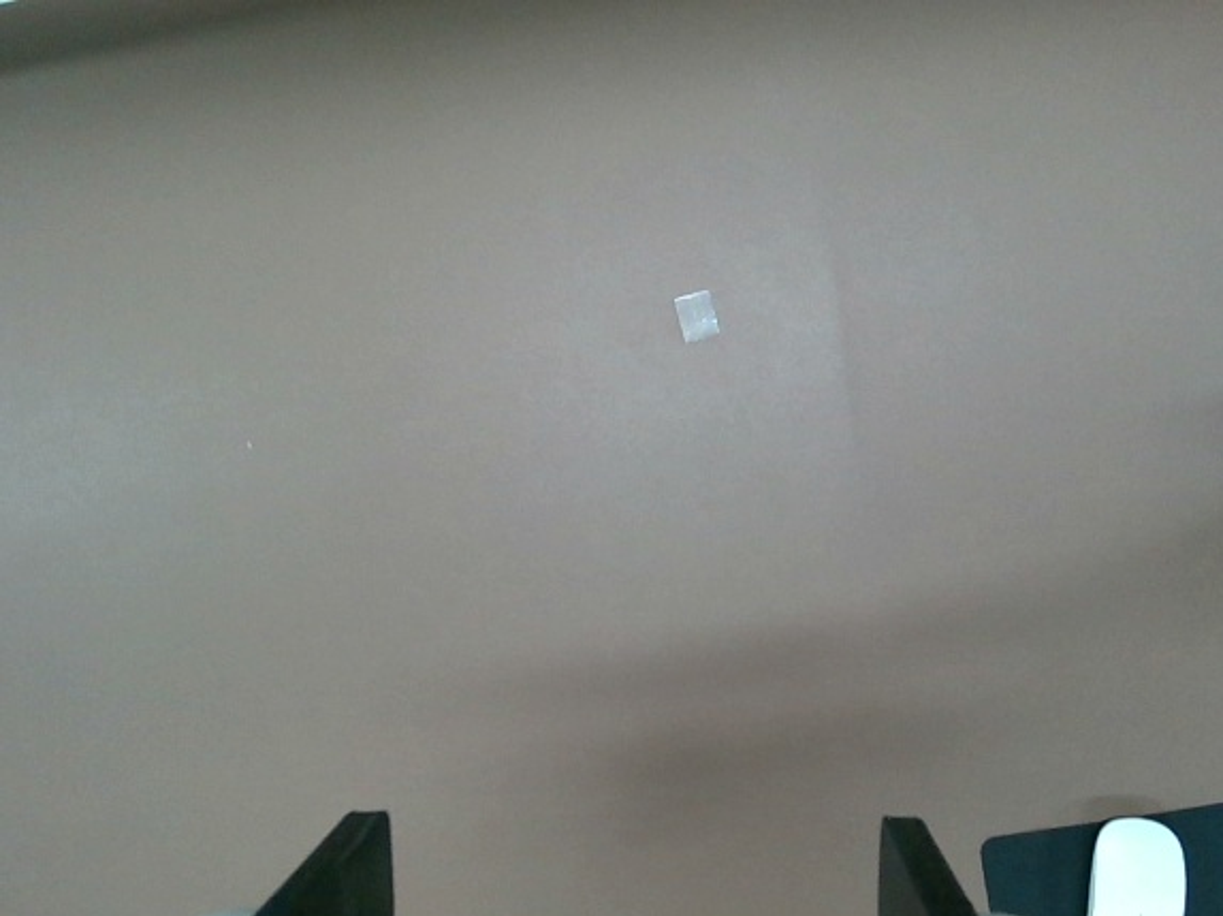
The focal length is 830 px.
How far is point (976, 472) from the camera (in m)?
0.540
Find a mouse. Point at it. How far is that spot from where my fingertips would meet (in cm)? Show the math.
Where the fingertips would meet: pixel (637, 834), depth ≈ 16.4 cm
Mouse: pixel (1138, 891), depth ≈ 53.0 cm
Ahead = object depth - fingertip depth = 53.0 - 16.4 = 36.6 cm
Right of the fingertips ≈ 30.1 cm
Down from the fingertips ≈ 17.7 cm
Total distance = √(ahead² + right² + down²) = √(36.6² + 30.1² + 17.7²) = 50.6 cm
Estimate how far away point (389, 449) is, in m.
0.566
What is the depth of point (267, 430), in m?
0.571
